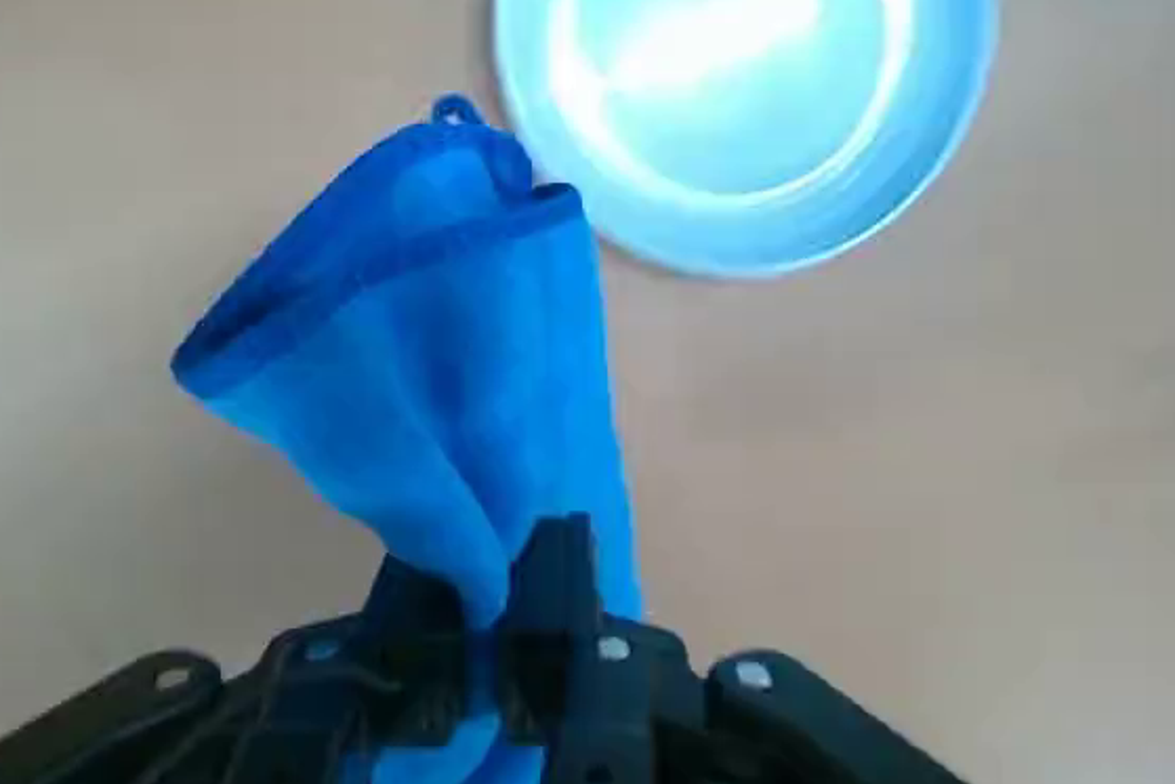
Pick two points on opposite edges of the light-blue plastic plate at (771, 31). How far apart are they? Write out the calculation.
True span ≈ 19.9 cm
Opposite edges: (495, 31), (995, 31)
Span in the image = 995 - 495 = 500 px
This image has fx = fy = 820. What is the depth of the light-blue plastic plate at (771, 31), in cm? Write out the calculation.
Depth = focal length · true span / span in the image = 820 · 19.9 / 500 = 32.6 cm
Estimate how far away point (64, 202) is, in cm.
32.6
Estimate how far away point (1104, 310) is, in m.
0.373
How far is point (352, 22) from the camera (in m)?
0.325
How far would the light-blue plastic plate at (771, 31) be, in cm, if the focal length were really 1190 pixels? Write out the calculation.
Depth = focal length · true span / span in the image = 1190 · 19.9 / 500 = 47.4 cm
